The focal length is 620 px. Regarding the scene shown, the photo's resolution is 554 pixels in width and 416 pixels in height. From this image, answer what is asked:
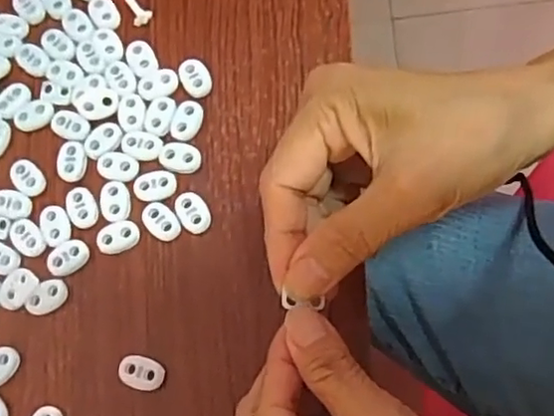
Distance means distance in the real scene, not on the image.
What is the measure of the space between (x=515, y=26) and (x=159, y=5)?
0.710 m

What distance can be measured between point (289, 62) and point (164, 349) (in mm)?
171

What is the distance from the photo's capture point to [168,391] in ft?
0.970

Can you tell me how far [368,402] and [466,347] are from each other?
234 mm

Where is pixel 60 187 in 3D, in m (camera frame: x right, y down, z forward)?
(-0.116, -0.010, 0.335)

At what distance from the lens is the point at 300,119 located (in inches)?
9.49

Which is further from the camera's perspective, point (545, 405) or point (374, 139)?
point (545, 405)

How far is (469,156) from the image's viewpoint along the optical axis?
0.739 feet

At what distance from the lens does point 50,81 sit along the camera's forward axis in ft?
1.172

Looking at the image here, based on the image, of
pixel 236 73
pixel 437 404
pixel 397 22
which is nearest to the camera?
pixel 236 73

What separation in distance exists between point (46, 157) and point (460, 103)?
0.728 ft

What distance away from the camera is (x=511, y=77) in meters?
0.246

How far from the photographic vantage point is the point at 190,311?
1.009 feet

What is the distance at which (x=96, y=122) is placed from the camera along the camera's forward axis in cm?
34.5

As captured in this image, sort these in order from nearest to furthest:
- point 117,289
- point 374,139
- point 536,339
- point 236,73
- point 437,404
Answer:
point 374,139
point 117,289
point 236,73
point 536,339
point 437,404

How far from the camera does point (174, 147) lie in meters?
0.334

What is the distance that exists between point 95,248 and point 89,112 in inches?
3.03

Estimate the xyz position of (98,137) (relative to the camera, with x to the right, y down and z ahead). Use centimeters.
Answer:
(-9.6, -3.6, 34.0)

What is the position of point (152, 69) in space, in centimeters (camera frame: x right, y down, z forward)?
(-6.9, -7.5, 35.1)

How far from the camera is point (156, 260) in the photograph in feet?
1.039

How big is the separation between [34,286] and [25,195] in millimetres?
51

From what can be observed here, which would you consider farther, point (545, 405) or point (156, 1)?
point (545, 405)

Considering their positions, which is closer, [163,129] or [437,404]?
[163,129]
